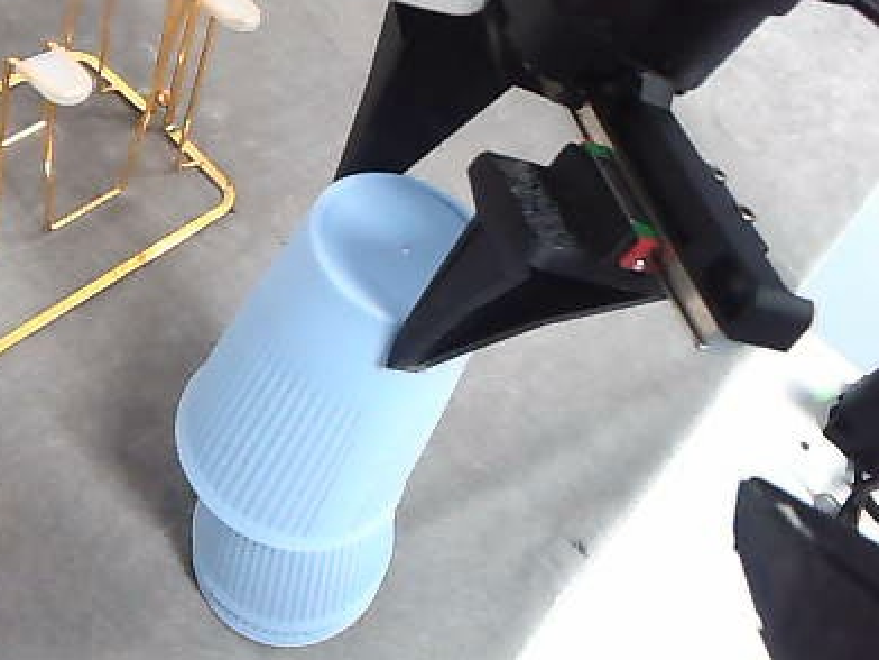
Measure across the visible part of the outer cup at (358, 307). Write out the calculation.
True span ≈ 13.2 cm
Edge pixels: (248, 538), (419, 181)
Apparent span = √((419 - 248)² + (538 - 181)²) = 396 px
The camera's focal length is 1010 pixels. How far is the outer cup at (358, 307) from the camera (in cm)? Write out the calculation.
Distance from the camera = focal length · true span / apparent span = 1010 · 13.2 / 396 = 33.7 cm
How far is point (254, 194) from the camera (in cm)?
55.9
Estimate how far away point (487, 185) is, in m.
0.252
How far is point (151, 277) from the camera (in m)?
0.507
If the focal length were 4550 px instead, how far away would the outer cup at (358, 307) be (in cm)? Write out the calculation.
Distance from the camera = focal length · true span / apparent span = 4550 · 13.2 / 396 = 151.7 cm
